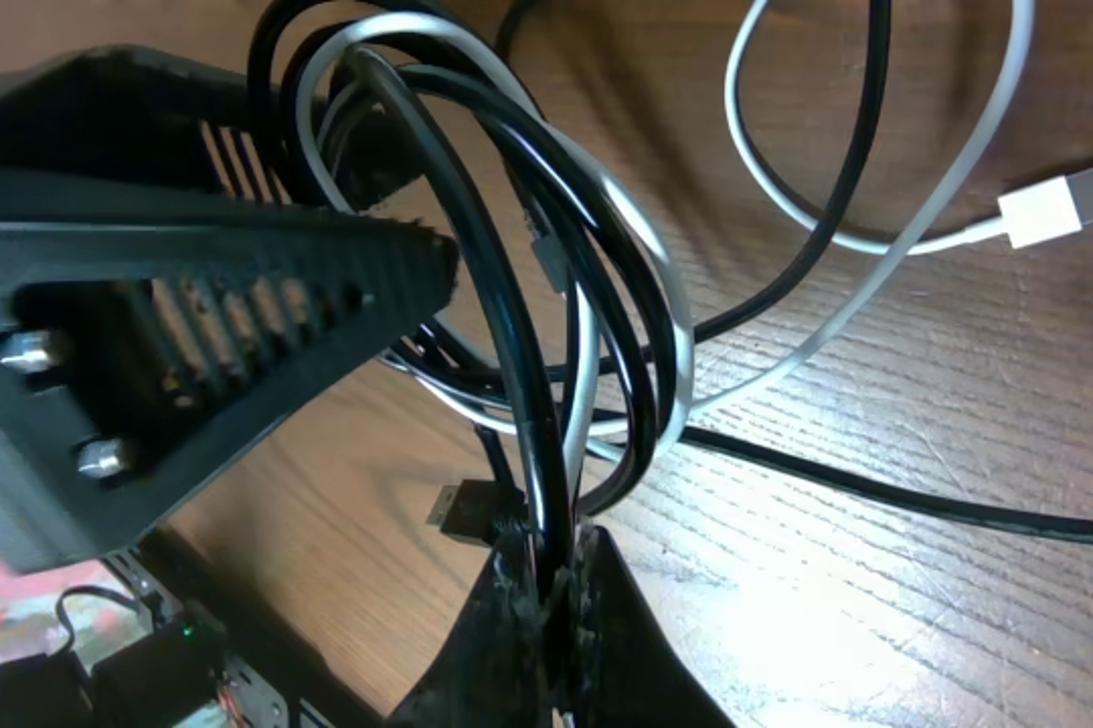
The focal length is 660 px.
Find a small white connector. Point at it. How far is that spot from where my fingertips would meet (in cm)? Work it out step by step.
Where the fingertips would meet: at (537, 602), depth ≈ 9.5 cm
Small white connector: at (1051, 209), depth ≈ 15.4 cm
Ahead = object depth − fingertip depth = 15.4 − 9.5 = 5.9 cm
Right of the fingertips ≈ 12.1 cm
Down from the fingertips ≈ -7.1 cm
Total distance = √(ahead² + right² + down²) = √(5.9² + 12.1² + (-7.1)²) = 15.2 cm
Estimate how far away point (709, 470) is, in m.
0.225
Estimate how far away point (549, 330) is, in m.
0.252
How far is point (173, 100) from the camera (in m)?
0.153
